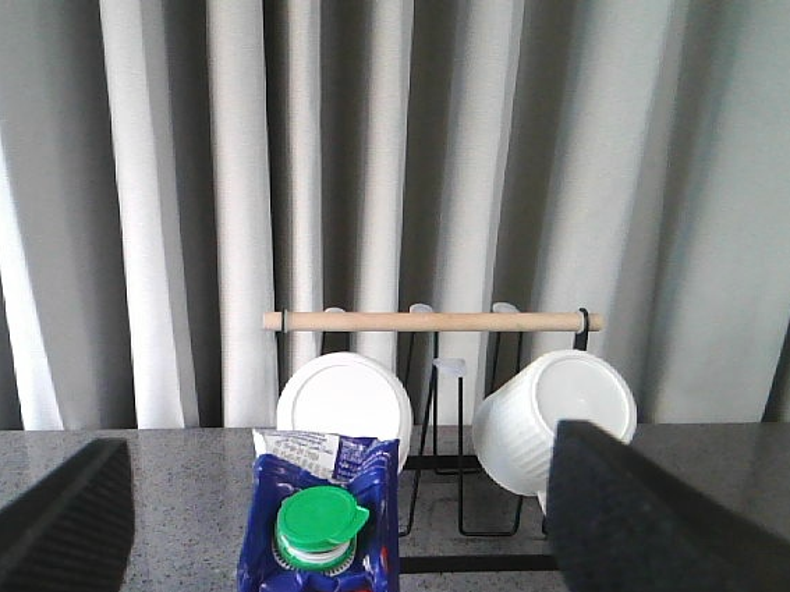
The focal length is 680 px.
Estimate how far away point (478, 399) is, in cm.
68.8
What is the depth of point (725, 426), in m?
0.708
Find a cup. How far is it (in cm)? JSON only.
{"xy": [566, 383], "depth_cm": 44.8}
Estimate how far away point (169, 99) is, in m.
0.573
